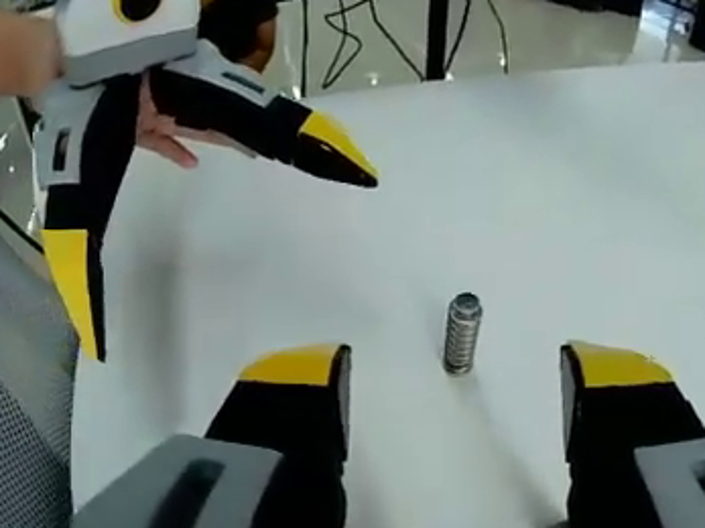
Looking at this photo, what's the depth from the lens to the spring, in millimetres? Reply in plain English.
Approximately 201 mm.
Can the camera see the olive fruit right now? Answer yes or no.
no
